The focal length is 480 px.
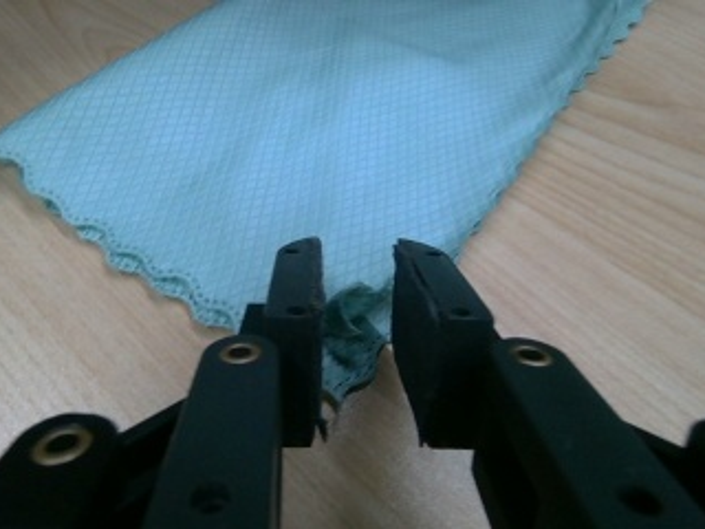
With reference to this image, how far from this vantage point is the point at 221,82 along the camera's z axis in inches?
5.97

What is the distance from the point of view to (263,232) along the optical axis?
116mm

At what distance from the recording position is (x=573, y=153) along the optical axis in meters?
0.159

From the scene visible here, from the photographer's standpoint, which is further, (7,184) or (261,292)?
(7,184)

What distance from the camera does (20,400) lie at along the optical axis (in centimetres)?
9.8

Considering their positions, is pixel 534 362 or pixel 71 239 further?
pixel 71 239

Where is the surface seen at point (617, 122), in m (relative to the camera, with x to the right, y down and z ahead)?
(0.090, -0.049, 0.169)

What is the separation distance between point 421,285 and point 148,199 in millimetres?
85

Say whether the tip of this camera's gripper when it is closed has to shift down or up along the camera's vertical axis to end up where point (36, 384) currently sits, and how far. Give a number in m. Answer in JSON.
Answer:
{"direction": "down", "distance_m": 0.020}

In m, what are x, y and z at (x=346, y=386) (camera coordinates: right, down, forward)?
(-0.001, 0.026, 0.102)

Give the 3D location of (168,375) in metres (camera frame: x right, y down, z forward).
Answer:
(-0.042, 0.025, 0.105)

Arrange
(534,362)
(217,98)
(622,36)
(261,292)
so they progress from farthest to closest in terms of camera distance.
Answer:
1. (622,36)
2. (217,98)
3. (261,292)
4. (534,362)

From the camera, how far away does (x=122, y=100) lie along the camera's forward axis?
0.139 meters

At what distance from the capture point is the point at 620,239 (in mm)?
141

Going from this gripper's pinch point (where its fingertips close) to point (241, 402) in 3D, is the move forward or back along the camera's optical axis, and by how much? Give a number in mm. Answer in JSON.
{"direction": "back", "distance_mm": 54}

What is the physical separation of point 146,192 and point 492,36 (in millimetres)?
142

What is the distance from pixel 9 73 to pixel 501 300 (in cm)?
17.0

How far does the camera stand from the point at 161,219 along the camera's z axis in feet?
0.414

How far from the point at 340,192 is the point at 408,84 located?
0.174 feet

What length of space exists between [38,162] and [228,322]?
7.8 cm

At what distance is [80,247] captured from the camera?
11.9 centimetres

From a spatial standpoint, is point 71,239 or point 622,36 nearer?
point 71,239

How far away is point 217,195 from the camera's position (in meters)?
0.132

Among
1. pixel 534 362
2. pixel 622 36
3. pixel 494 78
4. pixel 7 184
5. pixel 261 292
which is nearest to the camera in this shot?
pixel 534 362

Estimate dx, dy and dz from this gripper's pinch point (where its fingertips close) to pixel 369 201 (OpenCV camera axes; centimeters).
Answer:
(0.3, -2.3, 1.5)

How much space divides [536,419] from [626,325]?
84 mm

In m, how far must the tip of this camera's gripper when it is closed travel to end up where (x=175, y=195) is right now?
0.060
